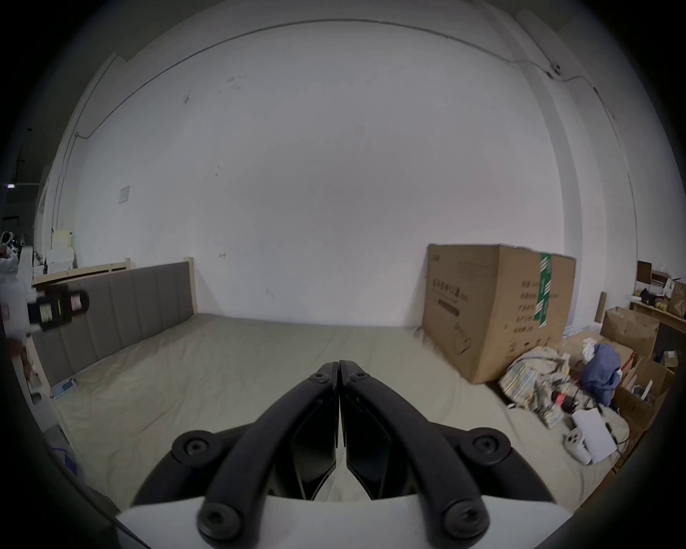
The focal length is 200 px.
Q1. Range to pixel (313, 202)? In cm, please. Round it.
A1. About 109 cm

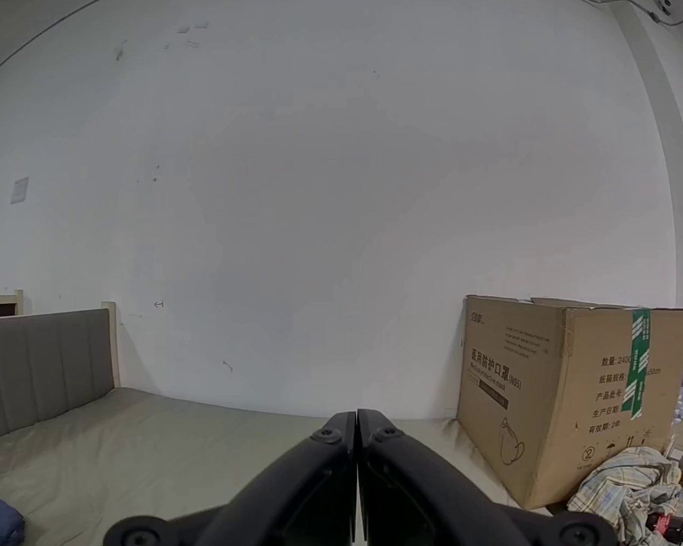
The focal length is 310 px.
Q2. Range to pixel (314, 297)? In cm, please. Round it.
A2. About 115 cm

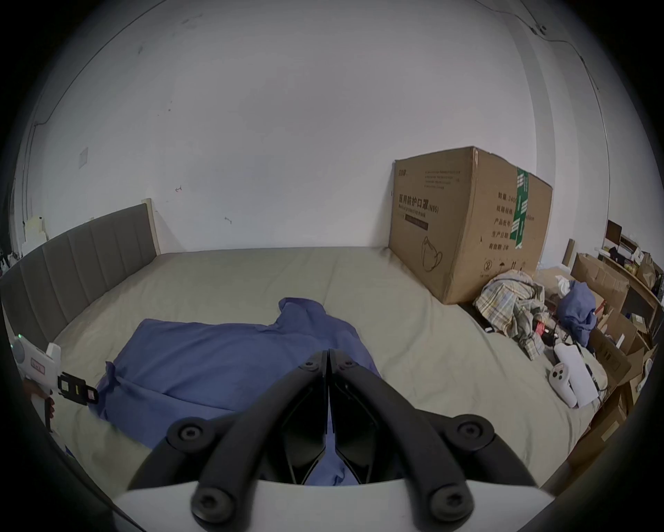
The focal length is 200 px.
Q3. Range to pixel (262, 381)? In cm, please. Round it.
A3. About 32 cm

